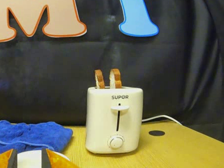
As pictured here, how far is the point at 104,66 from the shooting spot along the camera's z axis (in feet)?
1.880

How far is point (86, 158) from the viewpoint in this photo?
0.343 metres

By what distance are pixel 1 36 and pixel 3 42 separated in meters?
0.029

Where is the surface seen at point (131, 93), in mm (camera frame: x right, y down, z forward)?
(43, 24, 352)

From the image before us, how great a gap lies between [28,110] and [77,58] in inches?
11.22

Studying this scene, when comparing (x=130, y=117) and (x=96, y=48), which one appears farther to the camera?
(x=96, y=48)

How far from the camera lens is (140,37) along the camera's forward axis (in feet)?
1.944

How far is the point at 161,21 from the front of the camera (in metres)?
0.608

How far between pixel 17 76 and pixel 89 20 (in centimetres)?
35.6

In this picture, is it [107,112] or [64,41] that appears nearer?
[107,112]

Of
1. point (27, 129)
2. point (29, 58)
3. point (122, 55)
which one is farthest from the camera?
point (122, 55)

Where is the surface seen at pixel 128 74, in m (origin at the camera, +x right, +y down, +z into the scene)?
(0.062, -0.040, 0.592)

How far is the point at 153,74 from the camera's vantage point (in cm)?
60.9

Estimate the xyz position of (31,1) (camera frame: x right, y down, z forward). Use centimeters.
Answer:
(-25.7, -35.2, 46.4)

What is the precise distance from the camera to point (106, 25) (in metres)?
0.562

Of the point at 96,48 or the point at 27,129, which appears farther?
the point at 96,48

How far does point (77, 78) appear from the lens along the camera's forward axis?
552 mm

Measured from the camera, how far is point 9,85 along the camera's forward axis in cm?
49.2

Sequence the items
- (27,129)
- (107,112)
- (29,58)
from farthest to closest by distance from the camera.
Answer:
(29,58), (27,129), (107,112)

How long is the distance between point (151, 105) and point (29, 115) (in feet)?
1.567

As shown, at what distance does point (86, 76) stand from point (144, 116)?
293mm

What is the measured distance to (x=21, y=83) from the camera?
50.2cm

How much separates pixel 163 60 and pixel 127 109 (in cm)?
35.2
